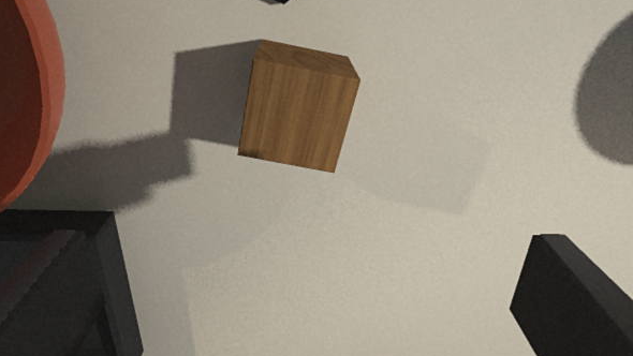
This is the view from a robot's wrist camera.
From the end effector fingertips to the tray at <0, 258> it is 24 cm.
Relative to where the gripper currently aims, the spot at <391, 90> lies 4 cm to the right and 1 cm up.
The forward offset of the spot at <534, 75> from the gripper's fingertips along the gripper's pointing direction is 11 cm.
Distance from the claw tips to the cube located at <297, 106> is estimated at 7 cm.
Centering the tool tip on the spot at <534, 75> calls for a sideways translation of 11 cm to the right.
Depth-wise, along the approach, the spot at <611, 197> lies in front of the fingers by 11 cm.
